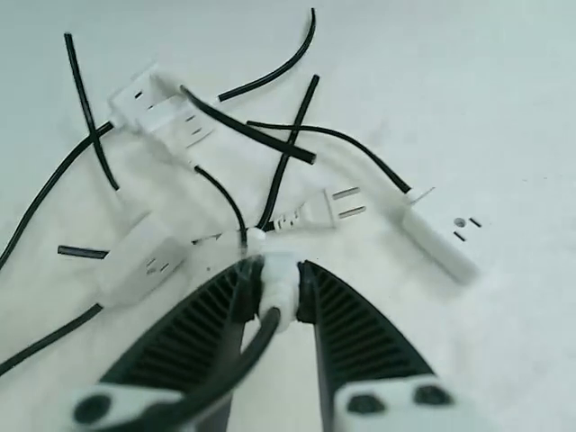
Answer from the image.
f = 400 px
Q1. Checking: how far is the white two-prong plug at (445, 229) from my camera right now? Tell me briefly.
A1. 20.5 cm or so.

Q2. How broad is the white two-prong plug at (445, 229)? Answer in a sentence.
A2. I'd put it at 2.8 cm.

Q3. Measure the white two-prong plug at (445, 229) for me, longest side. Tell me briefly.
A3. Probably 5.1 cm.

